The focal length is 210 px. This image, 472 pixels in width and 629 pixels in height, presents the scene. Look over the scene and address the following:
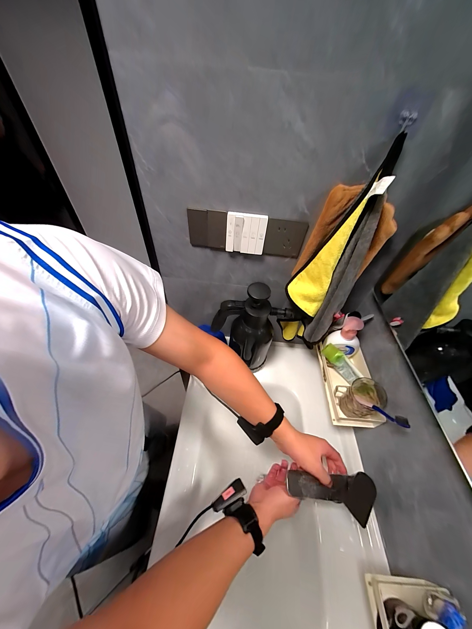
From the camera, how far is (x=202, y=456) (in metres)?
0.585

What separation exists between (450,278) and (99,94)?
0.712 m

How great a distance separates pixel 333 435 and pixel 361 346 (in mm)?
263

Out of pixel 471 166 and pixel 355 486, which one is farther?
pixel 355 486

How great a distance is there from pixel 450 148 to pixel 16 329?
607mm

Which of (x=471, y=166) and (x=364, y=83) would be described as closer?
(x=364, y=83)

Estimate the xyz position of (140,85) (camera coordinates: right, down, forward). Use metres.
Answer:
(-0.144, -0.346, 0.323)

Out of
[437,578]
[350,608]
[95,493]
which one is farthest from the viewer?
[350,608]

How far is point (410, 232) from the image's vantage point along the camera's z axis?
1.493ft

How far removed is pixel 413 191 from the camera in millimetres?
393

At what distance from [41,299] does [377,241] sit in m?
0.546

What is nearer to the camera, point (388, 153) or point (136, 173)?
point (388, 153)

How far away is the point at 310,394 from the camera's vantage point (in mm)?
661

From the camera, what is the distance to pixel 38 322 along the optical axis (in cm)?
18.9

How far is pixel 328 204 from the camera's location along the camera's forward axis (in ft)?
1.315

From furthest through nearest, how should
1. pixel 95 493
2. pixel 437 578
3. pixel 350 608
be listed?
pixel 350 608 > pixel 437 578 > pixel 95 493

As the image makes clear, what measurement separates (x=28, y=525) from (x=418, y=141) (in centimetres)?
66.7

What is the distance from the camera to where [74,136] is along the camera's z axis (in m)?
0.382

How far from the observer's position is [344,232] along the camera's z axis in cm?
40.5

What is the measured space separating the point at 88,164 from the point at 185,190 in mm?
188

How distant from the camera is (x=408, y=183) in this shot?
1.259 feet

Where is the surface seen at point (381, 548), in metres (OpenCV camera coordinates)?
(0.301, 0.483, 0.443)

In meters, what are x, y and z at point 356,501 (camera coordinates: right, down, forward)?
(0.235, 0.365, 0.417)
